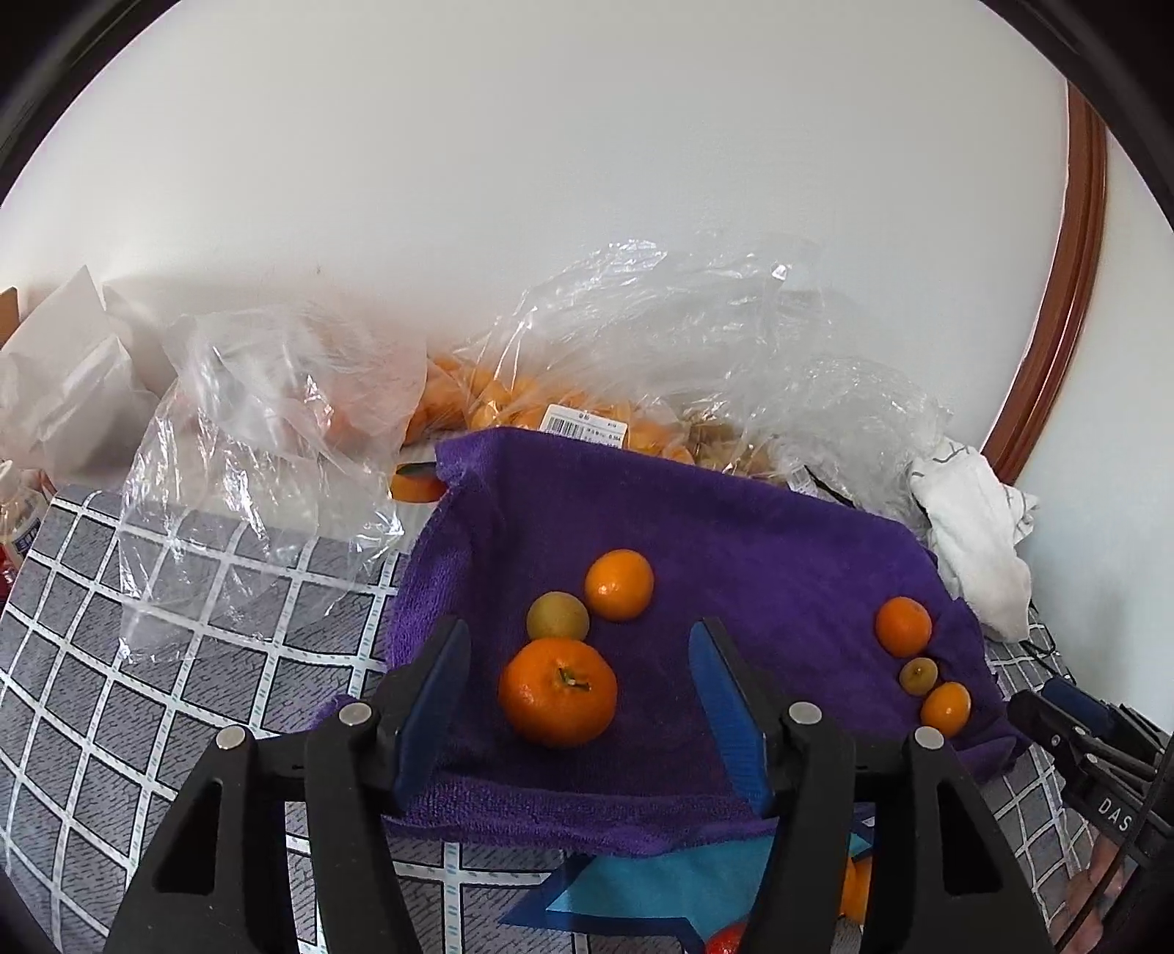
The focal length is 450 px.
(1) the smaller orange, width
Solution: 3.3 cm
(2) Find the distance between the small yellow-green fruit at (558, 615) and the smaller orange at (618, 584).
Solution: 3.4 cm
(3) Depth-wise, the small yellow-green fruit or the purple towel: which comes first?
Solution: the small yellow-green fruit
